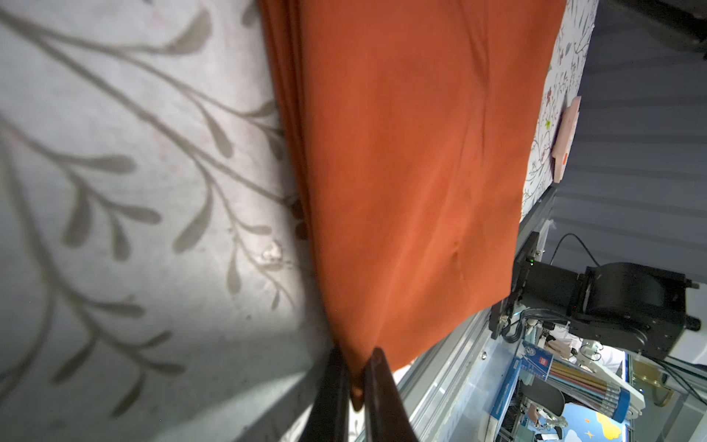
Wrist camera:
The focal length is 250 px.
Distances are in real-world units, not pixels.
distance between point (466,350) and point (601,278) = 22cm
distance between point (549,280) and point (460,399) = 20cm
distance between point (593,284) and point (402,424) = 39cm
farther from viewpoint point (460,399) vs point (549,280) = point (549,280)
point (601,278) distance from lens = 31cm
nearer to lens (point (466,350) / point (516,176)) = point (516,176)
depth to point (402,424) = 6cm
